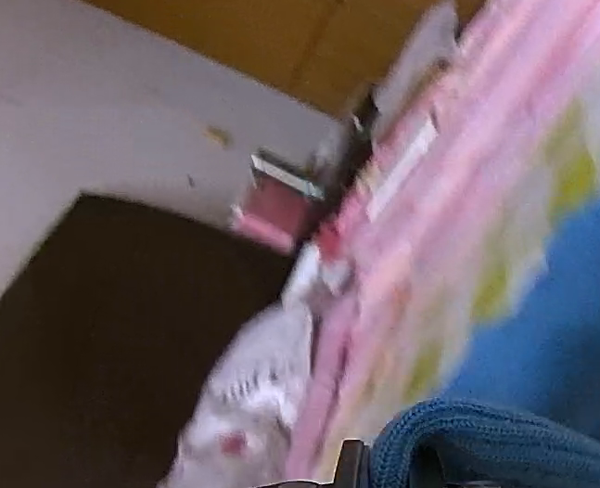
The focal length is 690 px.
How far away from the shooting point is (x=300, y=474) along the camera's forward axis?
843mm

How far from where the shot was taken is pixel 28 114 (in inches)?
77.79

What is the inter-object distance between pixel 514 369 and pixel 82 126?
1906 millimetres

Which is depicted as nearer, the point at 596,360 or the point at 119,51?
the point at 596,360

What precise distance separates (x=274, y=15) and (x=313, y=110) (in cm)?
40.6

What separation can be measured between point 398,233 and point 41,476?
0.790 m

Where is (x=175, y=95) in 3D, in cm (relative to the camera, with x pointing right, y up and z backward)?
(-43.6, 51.4, -233.6)

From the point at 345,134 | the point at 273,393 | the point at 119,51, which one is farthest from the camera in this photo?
the point at 119,51

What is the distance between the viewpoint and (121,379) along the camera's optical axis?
1373mm

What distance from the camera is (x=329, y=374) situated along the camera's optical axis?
966 mm

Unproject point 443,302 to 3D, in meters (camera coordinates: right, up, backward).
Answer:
(0.136, -0.056, -0.646)

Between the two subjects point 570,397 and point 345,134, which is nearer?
point 570,397

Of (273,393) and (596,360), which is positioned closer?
(596,360)

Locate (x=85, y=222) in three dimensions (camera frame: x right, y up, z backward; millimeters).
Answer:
(-537, 58, -1675)

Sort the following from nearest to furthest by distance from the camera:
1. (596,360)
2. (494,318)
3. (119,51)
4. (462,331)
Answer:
(596,360), (494,318), (462,331), (119,51)

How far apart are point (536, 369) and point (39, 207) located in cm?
163.9

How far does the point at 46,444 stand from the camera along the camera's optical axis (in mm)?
1228

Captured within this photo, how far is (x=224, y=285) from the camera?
1.618 m

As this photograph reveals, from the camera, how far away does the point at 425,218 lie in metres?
0.930

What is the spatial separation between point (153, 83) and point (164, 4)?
362mm

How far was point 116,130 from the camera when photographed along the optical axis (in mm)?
2082

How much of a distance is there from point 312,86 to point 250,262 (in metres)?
1.060

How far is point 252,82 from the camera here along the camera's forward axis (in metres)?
2.575
